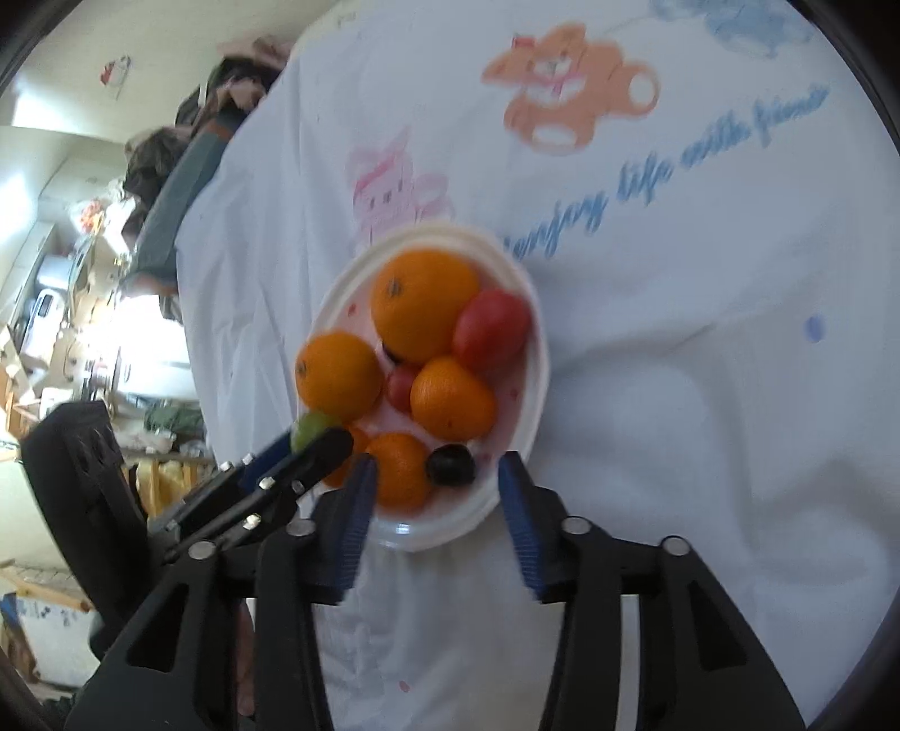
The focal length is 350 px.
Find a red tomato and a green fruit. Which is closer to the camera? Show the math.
Red tomato: pixel (495, 323), depth ~ 14.3 cm
Green fruit: pixel (310, 425), depth ~ 16.9 cm
Compare the depths: 14.3 < 16.9
Closer: red tomato
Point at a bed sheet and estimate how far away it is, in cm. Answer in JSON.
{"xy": [701, 224], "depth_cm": 10.6}
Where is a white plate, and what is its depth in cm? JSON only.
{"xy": [451, 514], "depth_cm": 16.5}
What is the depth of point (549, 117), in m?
0.16
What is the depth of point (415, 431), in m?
0.21
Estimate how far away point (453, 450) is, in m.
0.17
